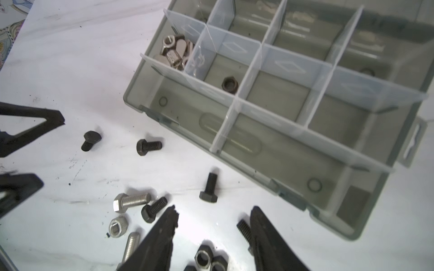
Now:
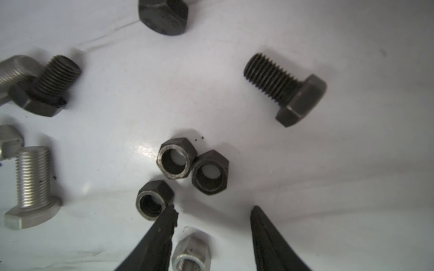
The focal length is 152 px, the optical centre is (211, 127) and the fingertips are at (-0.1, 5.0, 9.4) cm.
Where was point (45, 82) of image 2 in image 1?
[154, 208]
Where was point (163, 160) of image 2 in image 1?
[198, 258]
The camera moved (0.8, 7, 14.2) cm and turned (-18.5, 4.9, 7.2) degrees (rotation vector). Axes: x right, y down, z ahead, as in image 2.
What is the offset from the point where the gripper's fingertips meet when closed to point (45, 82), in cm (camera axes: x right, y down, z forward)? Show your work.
In image 1: (154, 208)
Lens distortion: small
With the camera's turn undone = (154, 208) rotated by (18.5, -4.9, -7.2) degrees = (153, 161)
Disparity in x = 153 - 45 = 108 px
Pixels from centre = 153 - 211 = -58 px
Depth = (focal length · move right - pixels from centre · move ahead) / disparity = (152 · 0.8 - (-58) · 14.2) / 108 = (121.6 - (-823.6)) / 108 = 945.2 / 108 = 8.8 cm
Right of the camera ≈ -9.6 cm
Down from the camera ≈ -2.4 cm
Offset = (right, down, depth) - fingertips = (-9.6, -2.4, 8.8) - (-0.1, 5.0, 9.4) = (-9.5, -7.4, -0.6) cm
Between the fingers? no
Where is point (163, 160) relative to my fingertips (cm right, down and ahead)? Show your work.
In image 1: (198, 258)
Lens distortion: small
With the camera's turn undone = (198, 258) rotated by (18.5, -4.9, -7.2) degrees = (199, 191)
Disparity in x = 199 - 163 = 36 px
Pixels from centre = 199 - 211 = -12 px
Depth = (focal length · move right - pixels from centre · move ahead) / disparity = (152 · 0.8 - (-12) · 14.2) / 36 = (121.6 - (-170.4)) / 36 = 292 / 36 = 8.1 cm
Right of the camera ≈ -2.5 cm
Down from the camera ≈ 1.6 cm
Offset = (right, down, depth) - fingertips = (-2.5, 1.6, 8.1) - (-0.1, 5.0, 9.4) = (-2.4, -3.4, -1.3) cm
Between the fingers? no
